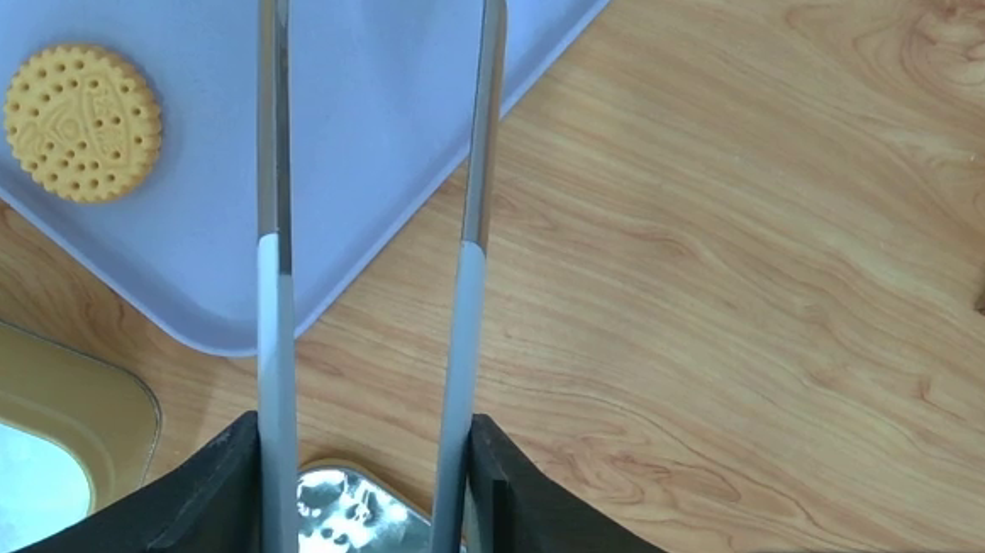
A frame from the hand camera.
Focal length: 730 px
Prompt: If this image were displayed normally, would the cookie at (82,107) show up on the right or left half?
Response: Left

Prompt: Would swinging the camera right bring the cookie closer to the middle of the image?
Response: No

